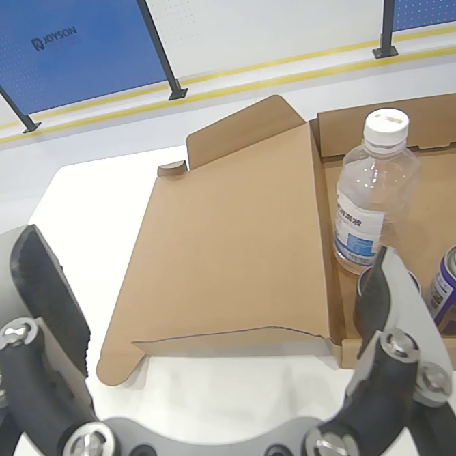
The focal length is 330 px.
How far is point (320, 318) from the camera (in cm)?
28.3
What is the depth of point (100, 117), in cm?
256.0
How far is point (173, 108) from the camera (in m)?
2.345
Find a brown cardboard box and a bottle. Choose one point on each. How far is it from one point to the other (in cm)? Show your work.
Brown cardboard box: at (233, 264), depth ≈ 37.0 cm
Bottle: at (379, 174), depth ≈ 25.3 cm
Difference in the image plane ≈ 13.4 cm
Depth difference = 37.0 − 25.3 = 11.7 cm
Total distance = √(difference in the image plane² + depth difference²) = √(13.4² + 11.7²) = 17.8 cm
